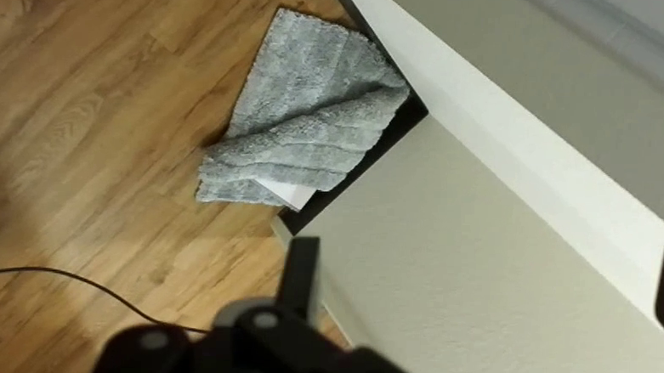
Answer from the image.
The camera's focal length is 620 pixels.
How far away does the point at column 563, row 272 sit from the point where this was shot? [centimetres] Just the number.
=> 146.7
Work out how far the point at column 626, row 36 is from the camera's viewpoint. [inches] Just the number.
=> 31.7
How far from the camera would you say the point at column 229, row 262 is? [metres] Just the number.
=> 2.006
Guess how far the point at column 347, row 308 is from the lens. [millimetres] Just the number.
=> 1777
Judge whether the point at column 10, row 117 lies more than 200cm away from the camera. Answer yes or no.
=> No.
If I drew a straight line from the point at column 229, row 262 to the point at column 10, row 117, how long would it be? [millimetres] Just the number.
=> 833
